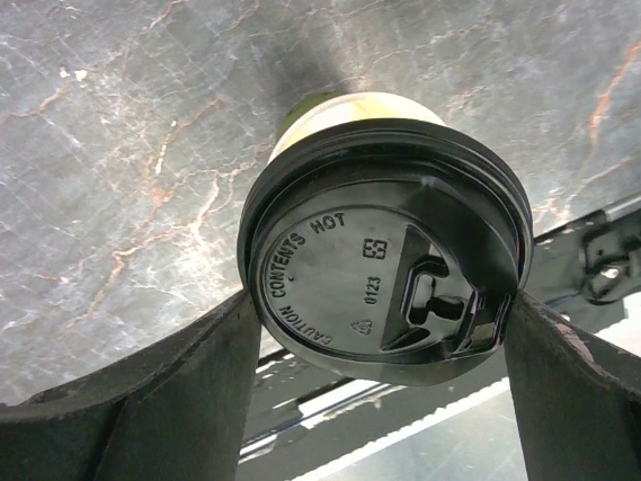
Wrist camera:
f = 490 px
Is pixel (315, 426) nearer the camera than pixel (321, 27), or is it the reverse? -> Pixel (321, 27)
Estimate how far pixel (385, 212) lies from pixel (315, 426) in the physical scene. -> 0.311 m
Is pixel (385, 212) nearer to the camera than pixel (188, 64), or the other way round? -> Pixel (385, 212)
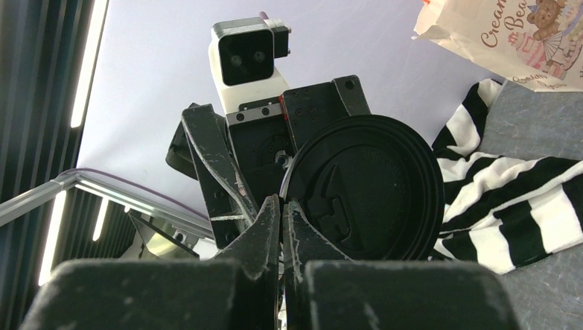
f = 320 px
Is pixel (176, 142) nearer the camera than pixel (167, 86), or is it the reverse? -> Pixel (176, 142)
Estimate how far pixel (387, 220) lies from pixel (167, 86) in the physical scene. -> 0.781 m
Is pixel (387, 220) nearer to the camera than pixel (194, 11), or the other way round? -> Pixel (387, 220)
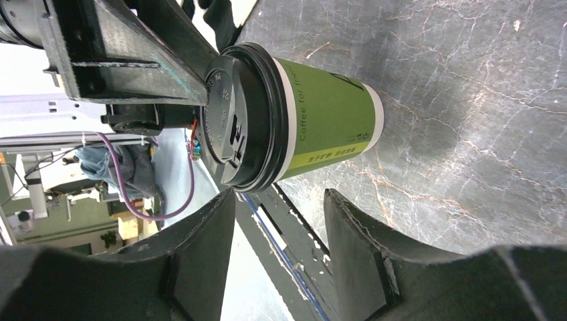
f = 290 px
Is pixel (485, 25) nearer the camera than pixel (380, 158), or is it the reverse? -> Pixel (485, 25)
Estimate how far pixel (228, 160) lies from pixel (531, 192) in the physical scene. -> 0.164 m
Is pixel (228, 160) nearer to the camera than pixel (109, 83), or the other way round? -> Pixel (228, 160)
